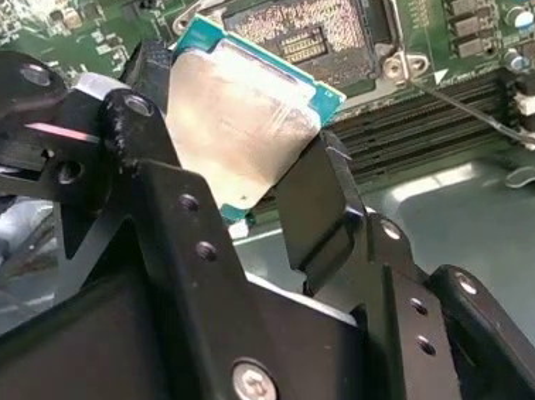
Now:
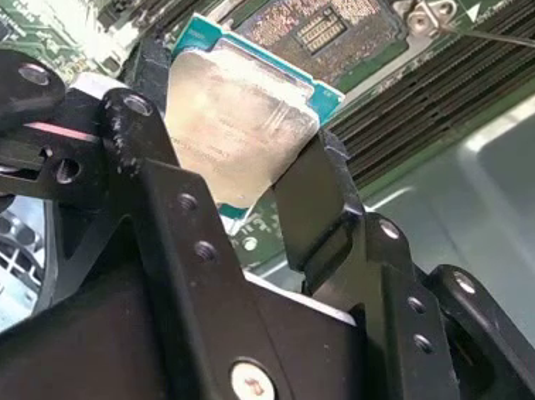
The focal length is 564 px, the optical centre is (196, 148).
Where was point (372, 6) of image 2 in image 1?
[358, 39]
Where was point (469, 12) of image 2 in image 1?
[436, 74]
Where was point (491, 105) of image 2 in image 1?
[424, 163]
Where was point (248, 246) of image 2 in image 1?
hidden
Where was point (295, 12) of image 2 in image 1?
[287, 20]
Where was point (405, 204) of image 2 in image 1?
hidden
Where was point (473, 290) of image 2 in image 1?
on the gripper
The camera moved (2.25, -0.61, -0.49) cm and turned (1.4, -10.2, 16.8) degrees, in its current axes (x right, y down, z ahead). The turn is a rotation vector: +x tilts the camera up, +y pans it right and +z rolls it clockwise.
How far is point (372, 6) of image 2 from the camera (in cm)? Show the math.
In image 1: (358, 39)
Lens distortion: small
With the camera's turn undone = (358, 39) rotated by (-1.4, 10.2, -16.8) degrees = (431, -13)
Disparity in x = 431 - 372 = 59 px
Pixels from centre = 431 - 196 = 235 px
Depth = (focal length * move right - pixels from centre * move ahead) / disparity = (564 * 2.25 - 235 * (-0.49)) / 59 = (1269 - (-115.15)) / 59 = 1384.15 / 59 = 23.5 cm
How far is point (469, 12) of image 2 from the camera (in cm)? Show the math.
In image 1: (436, 74)
Lens distortion: small
With the camera's turn undone = (436, 74) rotated by (-1.4, 10.2, -16.8) degrees = (529, -6)
Disparity in x = 529 - 469 = 60 px
Pixels from centre = 529 - 196 = 333 px
Depth = (focal length * move right - pixels from centre * move ahead) / disparity = (564 * 2.25 - 333 * (-0.49)) / 60 = (1269 - (-163.17)) / 60 = 1432.17 / 60 = 23.9 cm
